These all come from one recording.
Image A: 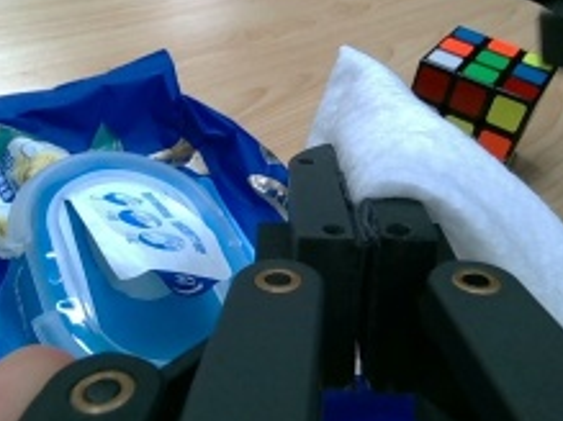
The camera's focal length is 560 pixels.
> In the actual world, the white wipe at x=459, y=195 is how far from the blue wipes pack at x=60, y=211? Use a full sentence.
In the real scene, the white wipe at x=459, y=195 and the blue wipes pack at x=60, y=211 are separated by 5.4 inches, point to point.
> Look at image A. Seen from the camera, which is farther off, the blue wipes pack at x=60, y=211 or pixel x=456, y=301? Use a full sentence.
Looking at the blue wipes pack at x=60, y=211 and pixel x=456, y=301, the one further back is the blue wipes pack at x=60, y=211.
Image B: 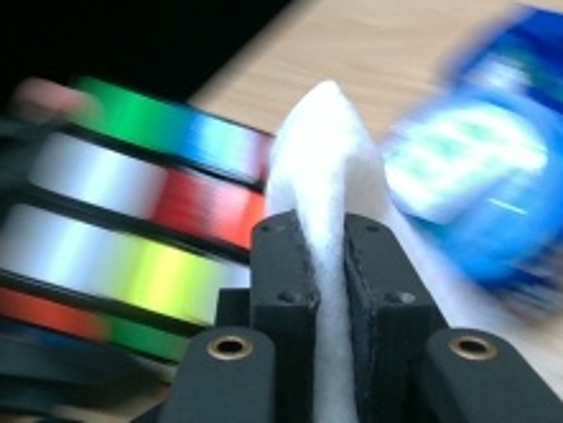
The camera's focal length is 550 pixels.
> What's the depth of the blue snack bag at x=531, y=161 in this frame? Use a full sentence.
Relative to the camera, the blue snack bag at x=531, y=161 sits at a depth of 9.3 inches.
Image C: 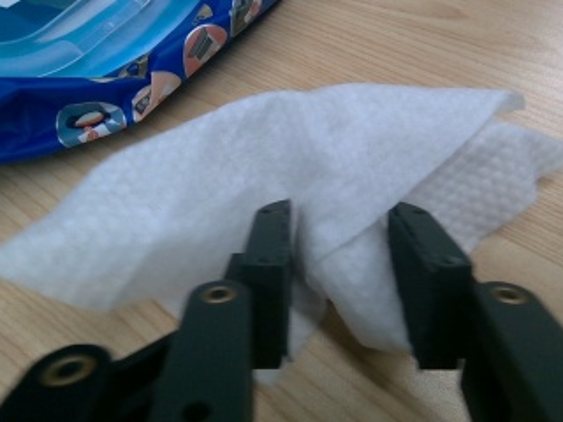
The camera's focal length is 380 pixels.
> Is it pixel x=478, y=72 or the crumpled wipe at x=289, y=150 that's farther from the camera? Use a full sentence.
Between the crumpled wipe at x=289, y=150 and pixel x=478, y=72, the one that lies farther from the camera is pixel x=478, y=72.
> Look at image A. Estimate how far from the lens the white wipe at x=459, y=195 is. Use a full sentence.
The distance between the camera and the white wipe at x=459, y=195 comes out to 3.7 inches.
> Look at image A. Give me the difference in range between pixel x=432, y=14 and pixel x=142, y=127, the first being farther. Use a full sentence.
The front-to-back separation from pixel x=142, y=127 back to pixel x=432, y=14 is 8.1 inches.
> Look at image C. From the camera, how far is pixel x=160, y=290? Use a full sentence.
Measured from the camera, pixel x=160, y=290 is 3.8 inches away.
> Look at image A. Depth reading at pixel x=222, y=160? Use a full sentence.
The photo places pixel x=222, y=160 at a depth of 9.6 inches.
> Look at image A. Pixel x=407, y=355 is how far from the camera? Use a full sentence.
The z-distance from the camera to pixel x=407, y=355 is 3.4 inches.
